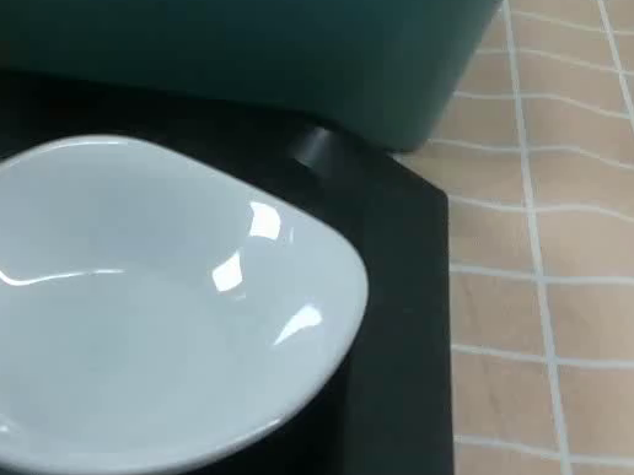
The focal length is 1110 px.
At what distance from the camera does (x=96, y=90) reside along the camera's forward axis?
433 mm

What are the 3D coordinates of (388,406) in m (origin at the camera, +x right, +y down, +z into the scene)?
(0.018, 0.043, 0.282)

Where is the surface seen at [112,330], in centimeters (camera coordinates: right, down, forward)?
(-6.0, 2.7, 32.1)

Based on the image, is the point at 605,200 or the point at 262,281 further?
the point at 605,200

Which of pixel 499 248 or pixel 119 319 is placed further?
pixel 499 248

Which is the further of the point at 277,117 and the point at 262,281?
the point at 277,117

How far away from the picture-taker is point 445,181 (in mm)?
436

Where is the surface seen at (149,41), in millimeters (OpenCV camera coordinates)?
(-62, -72, 411)

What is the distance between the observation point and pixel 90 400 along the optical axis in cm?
29.7

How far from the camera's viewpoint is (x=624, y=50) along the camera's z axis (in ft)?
1.806

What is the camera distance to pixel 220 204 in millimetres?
345

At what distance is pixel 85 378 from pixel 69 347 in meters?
0.013

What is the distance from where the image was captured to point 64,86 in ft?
1.417

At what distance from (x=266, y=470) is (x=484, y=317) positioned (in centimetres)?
11.0

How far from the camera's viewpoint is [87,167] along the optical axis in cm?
35.1

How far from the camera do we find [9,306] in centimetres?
32.0

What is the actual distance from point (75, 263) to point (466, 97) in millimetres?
217

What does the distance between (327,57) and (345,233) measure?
79 millimetres

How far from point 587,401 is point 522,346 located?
2.8 cm

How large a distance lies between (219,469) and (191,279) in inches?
2.79

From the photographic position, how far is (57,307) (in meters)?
0.325
